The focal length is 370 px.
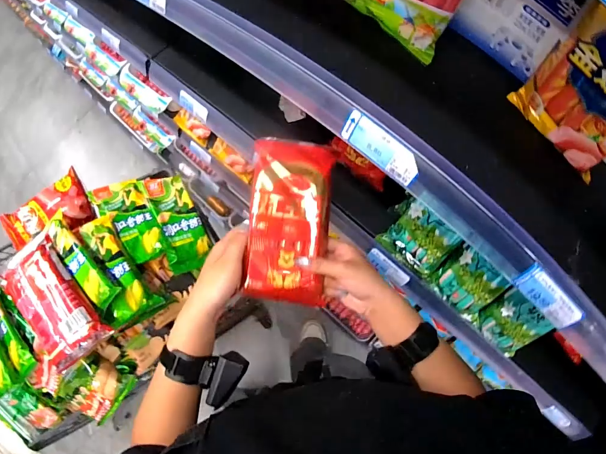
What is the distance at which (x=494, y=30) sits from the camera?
1.079 feet

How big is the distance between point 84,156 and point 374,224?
1.500 metres

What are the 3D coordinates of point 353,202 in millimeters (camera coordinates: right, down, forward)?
(88, -43, 645)

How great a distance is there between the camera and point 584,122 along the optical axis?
11.09 inches

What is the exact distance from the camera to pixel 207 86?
64.5 cm

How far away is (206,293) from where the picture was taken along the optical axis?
0.394 m

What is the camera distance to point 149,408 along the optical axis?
1.174 ft

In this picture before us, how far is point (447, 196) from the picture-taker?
325 mm

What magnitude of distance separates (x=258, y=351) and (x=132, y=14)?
1204mm

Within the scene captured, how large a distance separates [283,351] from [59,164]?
54.06 inches

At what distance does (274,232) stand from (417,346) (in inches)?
8.99

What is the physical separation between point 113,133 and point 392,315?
1.587 metres

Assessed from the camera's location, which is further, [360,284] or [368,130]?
[360,284]

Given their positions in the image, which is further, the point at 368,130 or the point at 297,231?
the point at 297,231

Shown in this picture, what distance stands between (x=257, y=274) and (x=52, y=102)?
195.1cm

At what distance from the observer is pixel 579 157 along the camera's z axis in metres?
0.308

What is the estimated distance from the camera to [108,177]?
148.5cm

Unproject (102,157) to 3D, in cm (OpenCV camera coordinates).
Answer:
(-93.2, -31.4, 153.0)

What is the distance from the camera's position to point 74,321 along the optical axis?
45.0cm

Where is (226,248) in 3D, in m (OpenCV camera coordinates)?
(-0.086, 0.025, 0.417)
